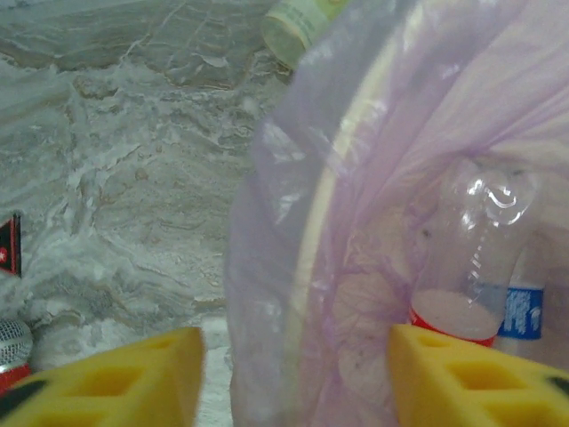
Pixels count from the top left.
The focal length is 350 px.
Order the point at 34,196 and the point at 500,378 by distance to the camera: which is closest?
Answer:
The point at 500,378
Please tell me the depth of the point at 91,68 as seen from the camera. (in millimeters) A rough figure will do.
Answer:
Around 403 millimetres
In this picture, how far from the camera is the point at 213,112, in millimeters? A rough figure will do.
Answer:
Around 389 millimetres
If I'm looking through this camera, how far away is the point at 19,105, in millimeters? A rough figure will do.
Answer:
Around 395 millimetres
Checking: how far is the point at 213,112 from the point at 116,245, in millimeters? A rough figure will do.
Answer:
Around 177 millimetres
